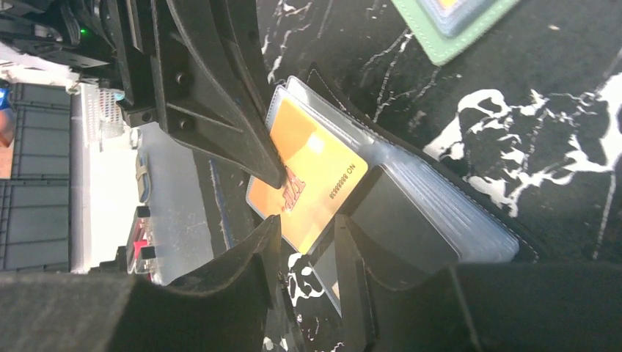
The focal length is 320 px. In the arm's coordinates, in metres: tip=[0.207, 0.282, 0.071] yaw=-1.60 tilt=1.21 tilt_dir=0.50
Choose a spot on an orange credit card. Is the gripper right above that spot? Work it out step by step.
Orange credit card: pixel (325, 168)
Going straight down, the gripper lands at: (389, 215)
Offset right in the picture: about 0.000 m
Offset up in the picture: about 0.025 m
Picture right, in the arm's axes = (cos(yaw), sin(yaw)) = (cos(-1.60), sin(-1.60)) = (-0.029, -1.000)
Picture up, in the arm's axes = (-sin(yaw), cos(yaw)) = (1.000, -0.029)
Move = offset right * picture right + offset up * picture up = 0.000 * (-0.029, -1.000) + 0.025 * (1.000, -0.029) = (0.025, -0.001) m
Target = tip + move = (0.207, 0.282) + (0.025, -0.001) = (0.232, 0.281) m
Distance to move = sqrt(0.025^2 + (-0.001)^2) = 0.025 m
Lined up (within 0.02 m)? 0.025 >= 0.02, so no
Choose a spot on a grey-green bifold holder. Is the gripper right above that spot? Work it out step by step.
Grey-green bifold holder: pixel (444, 48)
Going straight down, the gripper lands at: (389, 215)
Offset right in the picture: about 0.044 m
Offset up in the picture: about 0.081 m
Picture right, in the arm's axes = (cos(yaw), sin(yaw)) = (cos(-1.60), sin(-1.60)) = (-0.029, -1.000)
Picture up, in the arm's axes = (-sin(yaw), cos(yaw)) = (1.000, -0.029)
Move = offset right * picture right + offset up * picture up = 0.044 * (-0.029, -1.000) + 0.081 * (1.000, -0.029) = (0.080, -0.046) m
Target = tip + move = (0.207, 0.282) + (0.080, -0.046) = (0.287, 0.236) m
Distance to move = sqrt(0.080^2 + (-0.046)^2) = 0.092 m
Lined up (within 0.02 m)? 0.092 >= 0.02, so no
